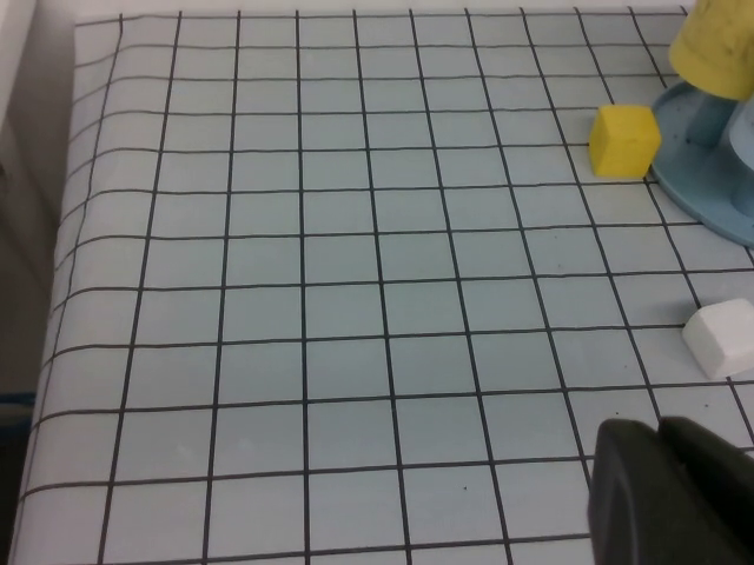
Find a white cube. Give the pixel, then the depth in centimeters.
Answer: (721, 339), 43.5 centimeters
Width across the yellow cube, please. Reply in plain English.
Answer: Close to 5.4 centimeters.
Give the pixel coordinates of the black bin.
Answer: I can't spot any black bin.
